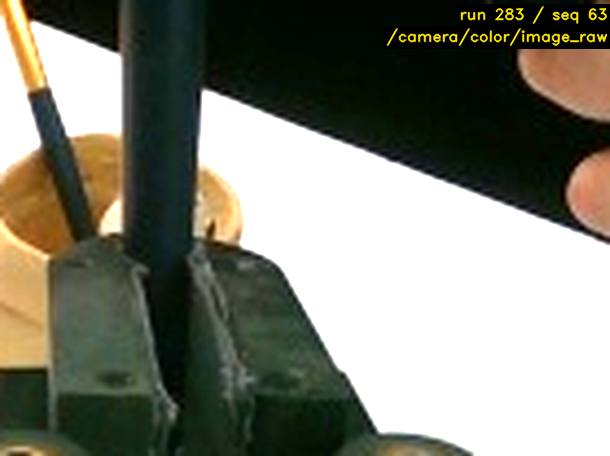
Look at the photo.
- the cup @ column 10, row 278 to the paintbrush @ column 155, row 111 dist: 153 mm
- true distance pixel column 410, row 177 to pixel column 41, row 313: 271 mm
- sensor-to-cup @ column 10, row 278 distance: 223 mm
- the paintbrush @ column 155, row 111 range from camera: 84 mm
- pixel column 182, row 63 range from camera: 84 mm
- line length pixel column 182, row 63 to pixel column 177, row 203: 13 mm
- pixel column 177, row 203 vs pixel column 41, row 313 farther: pixel column 41, row 313
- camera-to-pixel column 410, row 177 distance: 468 mm
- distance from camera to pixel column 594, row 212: 203 mm
